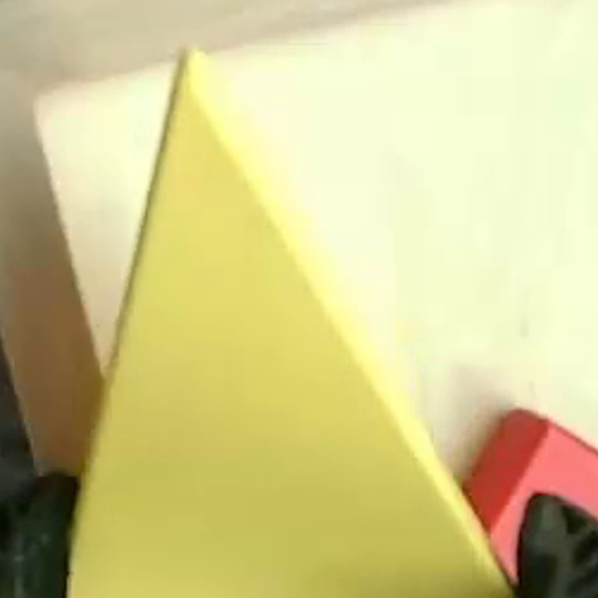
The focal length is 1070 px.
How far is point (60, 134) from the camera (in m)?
0.122
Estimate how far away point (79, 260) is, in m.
0.124
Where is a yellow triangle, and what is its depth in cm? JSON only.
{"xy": [287, 577], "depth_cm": 10.7}
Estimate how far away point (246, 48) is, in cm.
12.7
